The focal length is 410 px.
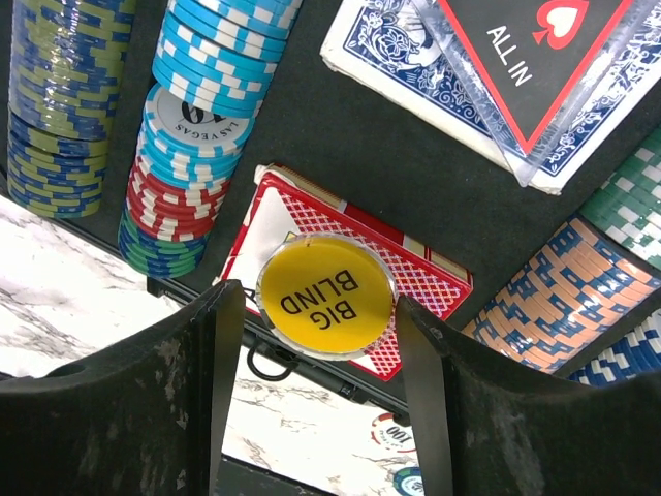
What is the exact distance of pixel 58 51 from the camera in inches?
5.28

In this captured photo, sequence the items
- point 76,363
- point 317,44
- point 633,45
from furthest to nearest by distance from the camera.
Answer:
point 317,44 → point 633,45 → point 76,363

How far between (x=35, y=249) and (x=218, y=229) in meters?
0.184

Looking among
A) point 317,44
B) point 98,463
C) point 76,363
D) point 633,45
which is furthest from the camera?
point 317,44

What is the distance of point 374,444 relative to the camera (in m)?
0.305

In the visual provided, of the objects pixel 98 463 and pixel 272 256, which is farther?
pixel 272 256

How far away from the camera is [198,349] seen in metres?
0.101

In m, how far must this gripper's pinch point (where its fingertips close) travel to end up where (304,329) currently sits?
0.017

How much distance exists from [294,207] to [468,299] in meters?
0.080

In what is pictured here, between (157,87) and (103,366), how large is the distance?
0.108m

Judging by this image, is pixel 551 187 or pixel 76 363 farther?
pixel 551 187

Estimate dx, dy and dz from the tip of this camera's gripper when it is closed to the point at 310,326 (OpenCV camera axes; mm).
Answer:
(-3, 10, 9)

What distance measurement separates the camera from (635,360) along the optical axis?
15.8 centimetres

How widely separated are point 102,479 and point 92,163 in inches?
5.49

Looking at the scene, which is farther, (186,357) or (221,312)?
(221,312)

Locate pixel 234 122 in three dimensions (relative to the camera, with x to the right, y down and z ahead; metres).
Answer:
(-0.036, -0.046, 0.146)

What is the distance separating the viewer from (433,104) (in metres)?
0.127

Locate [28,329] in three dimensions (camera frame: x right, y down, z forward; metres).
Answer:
(-0.243, 0.062, 0.318)

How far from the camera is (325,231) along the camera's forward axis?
0.503 ft

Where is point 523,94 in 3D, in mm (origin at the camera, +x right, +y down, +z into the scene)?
(53, -44, 112)

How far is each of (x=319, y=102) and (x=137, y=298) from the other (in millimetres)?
207

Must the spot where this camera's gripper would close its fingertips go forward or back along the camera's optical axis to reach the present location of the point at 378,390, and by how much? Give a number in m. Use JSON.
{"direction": "forward", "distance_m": 0.053}

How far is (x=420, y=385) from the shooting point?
107 mm

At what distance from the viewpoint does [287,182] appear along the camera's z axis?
148 millimetres

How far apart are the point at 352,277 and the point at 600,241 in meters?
0.083

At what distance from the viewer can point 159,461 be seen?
0.261 feet

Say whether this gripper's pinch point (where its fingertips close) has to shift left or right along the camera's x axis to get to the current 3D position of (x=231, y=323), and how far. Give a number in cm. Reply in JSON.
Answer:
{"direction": "left", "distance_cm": 2.8}
